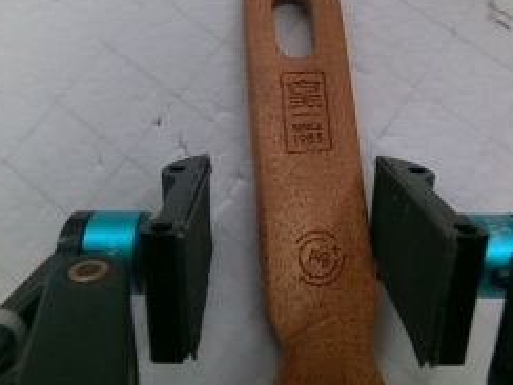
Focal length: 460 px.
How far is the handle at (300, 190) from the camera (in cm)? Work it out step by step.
Actual size ≈ 2.4 cm
Opposite edges: (256, 193), (363, 187)
Apparent size = √((363 - 256)² + (193 - 187)²) = 107 px
Depth = focal length · actual size / apparent size = 460 · 2.4 / 107 = 10.3 cm
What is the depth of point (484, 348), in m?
0.103
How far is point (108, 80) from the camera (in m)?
0.119
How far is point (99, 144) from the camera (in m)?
0.115
